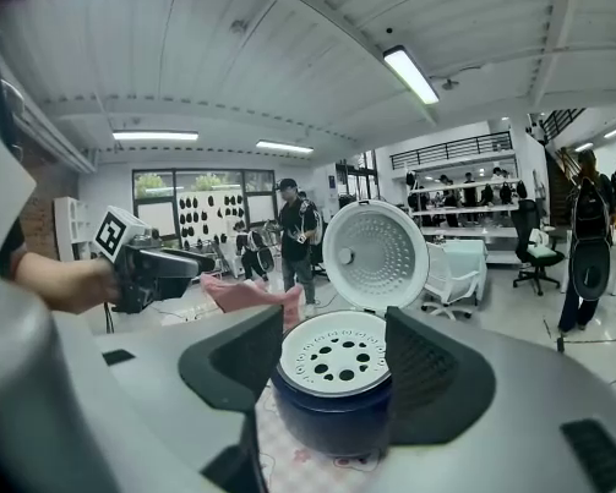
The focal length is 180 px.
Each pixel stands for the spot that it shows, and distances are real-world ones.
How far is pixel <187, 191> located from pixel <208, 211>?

0.67 m.

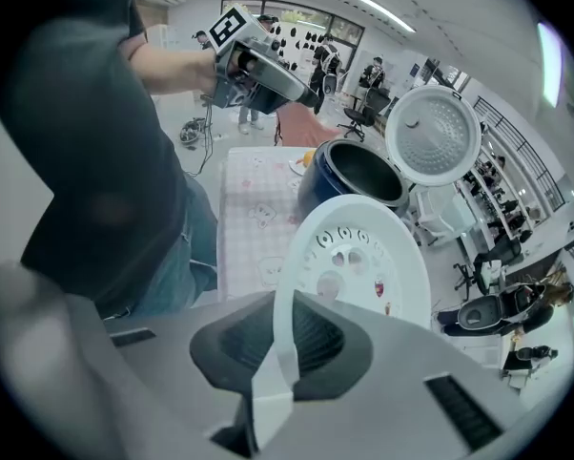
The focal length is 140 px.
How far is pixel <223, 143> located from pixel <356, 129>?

2.53 m.

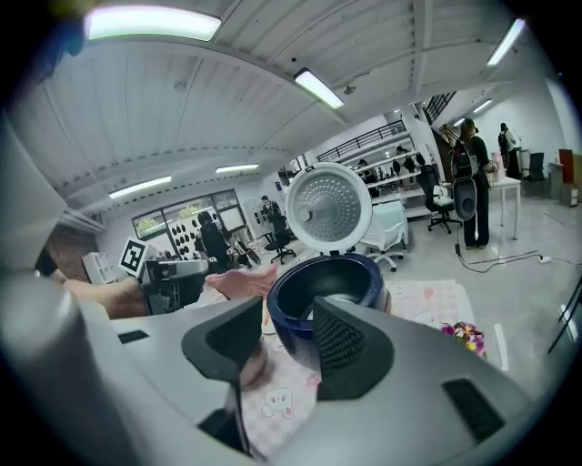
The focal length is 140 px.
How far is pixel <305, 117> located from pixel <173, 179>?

3.50 m.

